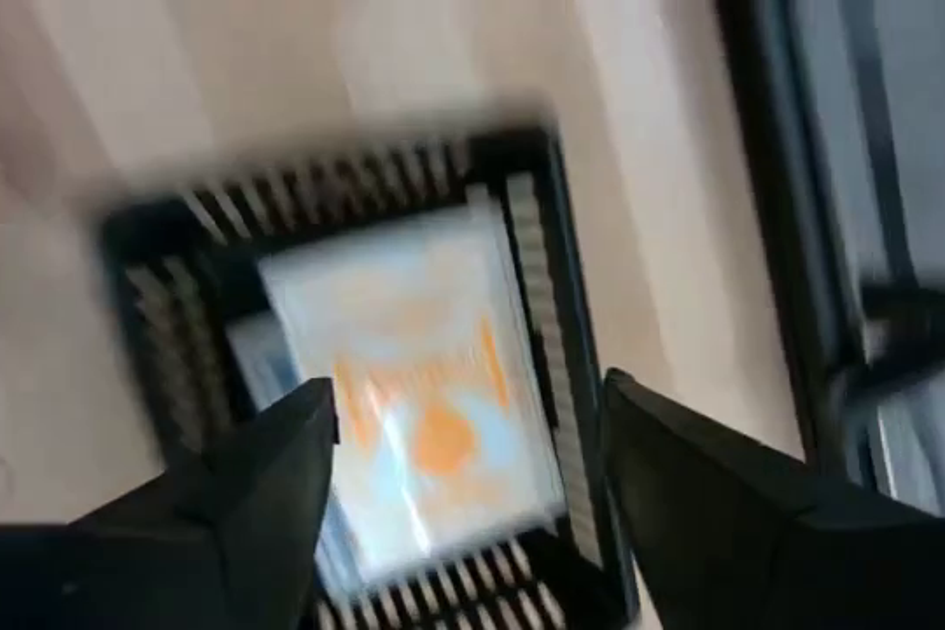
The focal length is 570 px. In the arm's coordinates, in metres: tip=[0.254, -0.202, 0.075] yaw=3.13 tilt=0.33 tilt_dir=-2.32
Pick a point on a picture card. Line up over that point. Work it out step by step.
Picture card: at (417, 412)
Spot straight below the gripper: (414, 354)
Error right in the image ~ 0.001 m
Error up in the image ~ -0.017 m
Image right, in the arm's axes = (cos(yaw), sin(yaw)) = (cos(3.13), sin(3.13)) = (-1.000, 0.012)
Image up, in the arm's axes = (-sin(yaw), cos(yaw)) = (-0.012, -1.000)
Move = error right * image right + error up * image up = 0.001 * (-1.000, 0.012) + (-0.017) * (-0.012, -1.000) = (-0.001, 0.017) m
Goal = tip + move = (0.254, -0.202) + (-0.001, 0.017) = (0.253, -0.185) m
Length of the move = sqrt((-0.001)**2 + 0.017**2) = 0.017 m
Lined up already (within 0.02 m)? 0.017 < 0.02, so yes
